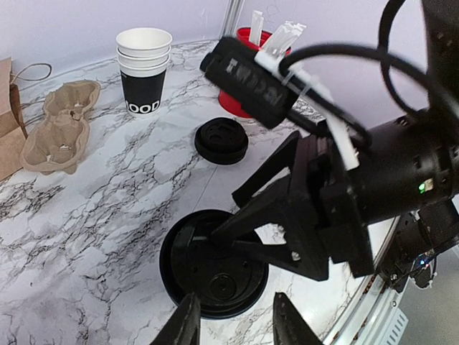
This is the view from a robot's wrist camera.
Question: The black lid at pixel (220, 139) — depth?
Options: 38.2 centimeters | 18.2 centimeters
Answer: 38.2 centimeters

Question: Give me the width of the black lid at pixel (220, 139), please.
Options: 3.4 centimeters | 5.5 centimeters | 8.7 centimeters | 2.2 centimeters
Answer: 8.7 centimeters

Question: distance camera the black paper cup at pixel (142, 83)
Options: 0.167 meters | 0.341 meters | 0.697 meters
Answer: 0.341 meters

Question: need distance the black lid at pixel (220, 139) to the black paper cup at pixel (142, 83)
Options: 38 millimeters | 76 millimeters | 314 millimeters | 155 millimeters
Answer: 155 millimeters

